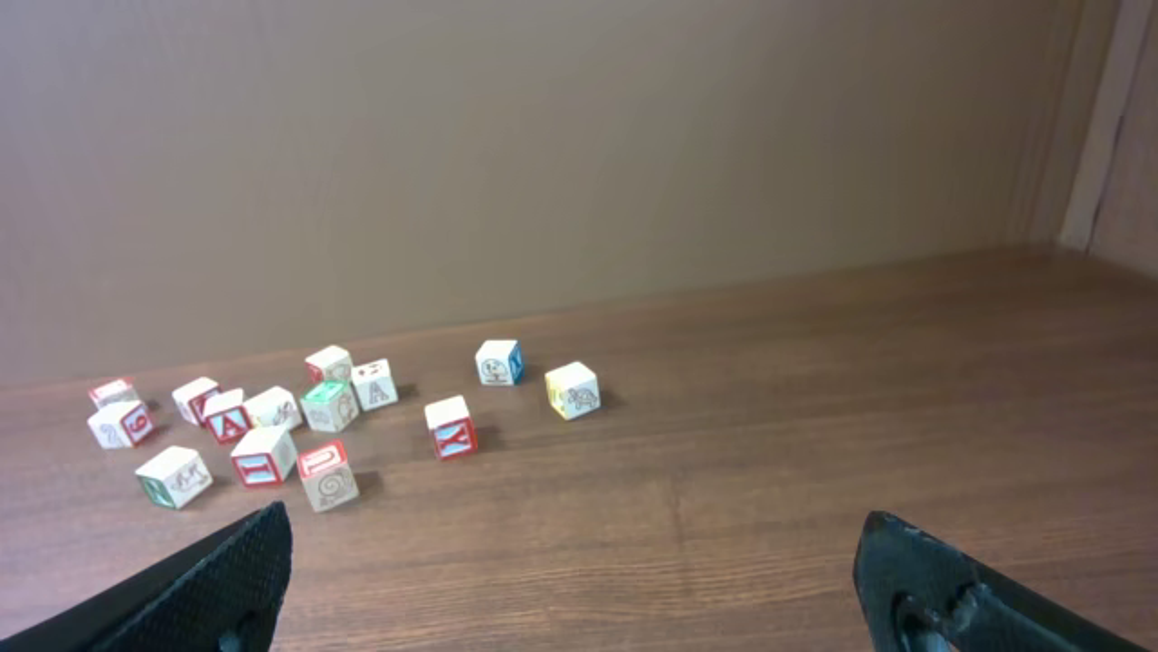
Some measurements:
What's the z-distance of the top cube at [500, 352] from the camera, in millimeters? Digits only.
508

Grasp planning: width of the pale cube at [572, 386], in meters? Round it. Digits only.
0.04

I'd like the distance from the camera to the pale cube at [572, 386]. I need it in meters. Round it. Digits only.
0.45

